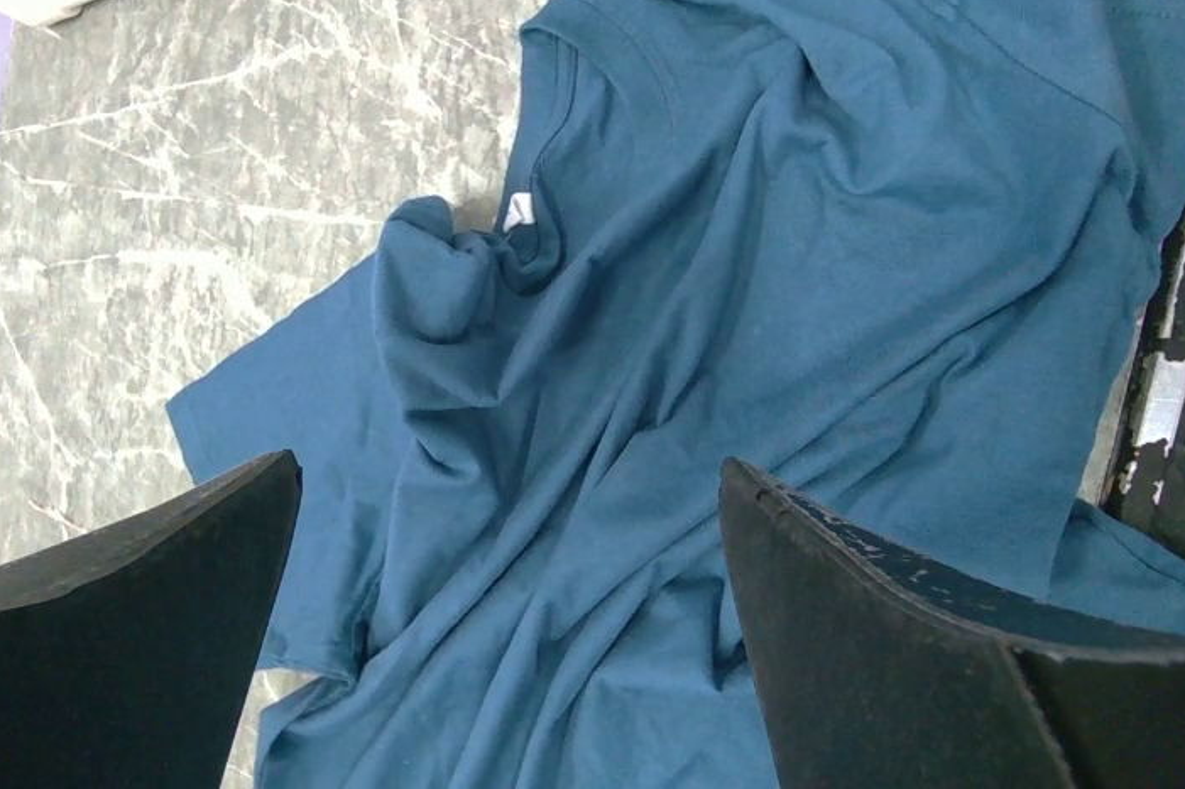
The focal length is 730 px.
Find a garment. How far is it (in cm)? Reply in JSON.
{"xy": [852, 171], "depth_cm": 27.3}
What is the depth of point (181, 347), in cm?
44.5
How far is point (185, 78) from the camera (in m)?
0.46
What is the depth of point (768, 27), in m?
0.28
